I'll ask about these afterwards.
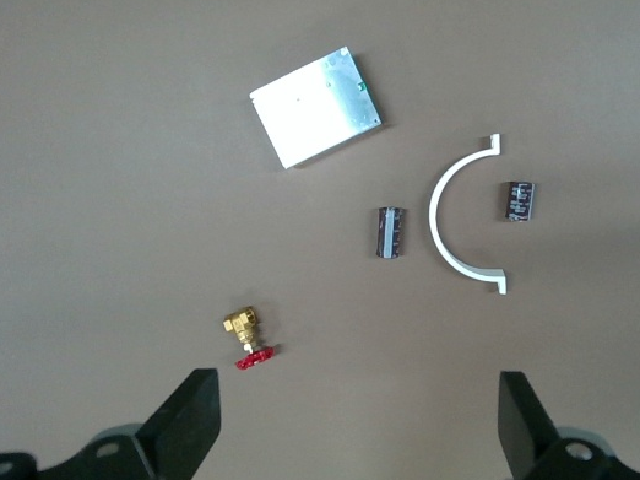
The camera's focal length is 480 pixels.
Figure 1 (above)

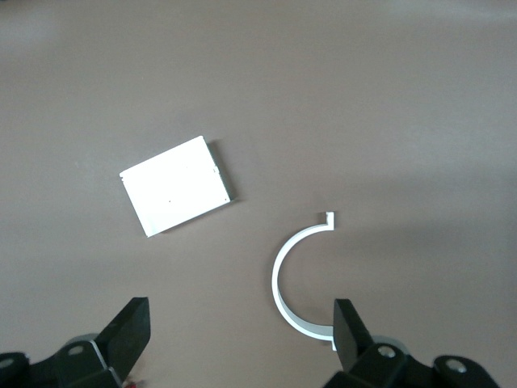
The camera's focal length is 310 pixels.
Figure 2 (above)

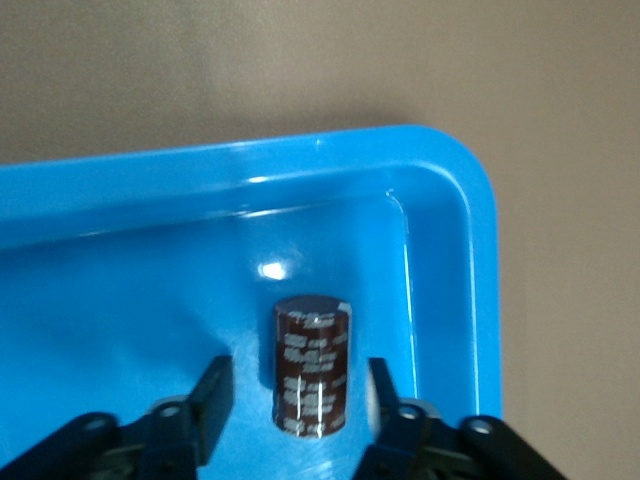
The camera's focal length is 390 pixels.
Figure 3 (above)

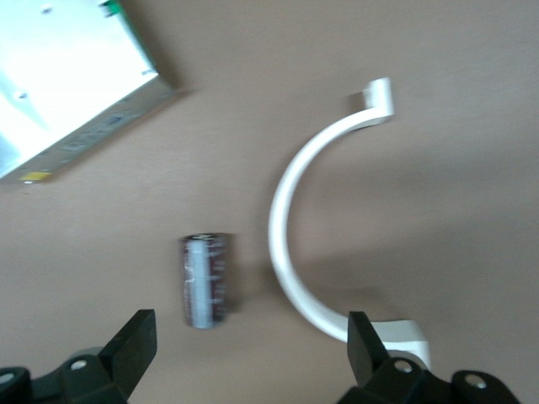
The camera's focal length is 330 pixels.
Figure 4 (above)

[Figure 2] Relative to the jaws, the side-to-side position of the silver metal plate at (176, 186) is 107 mm to the left.
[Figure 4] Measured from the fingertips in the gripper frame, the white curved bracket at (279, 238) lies 15 mm to the right, 35 mm up and 57 mm forward.
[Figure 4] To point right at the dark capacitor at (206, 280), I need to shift 33 mm to the left and 8 mm up.
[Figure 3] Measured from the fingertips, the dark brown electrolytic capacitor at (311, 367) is 33 mm away.
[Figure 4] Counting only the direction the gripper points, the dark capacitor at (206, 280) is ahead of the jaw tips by 54 mm.
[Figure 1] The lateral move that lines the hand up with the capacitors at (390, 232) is 11 mm to the right.
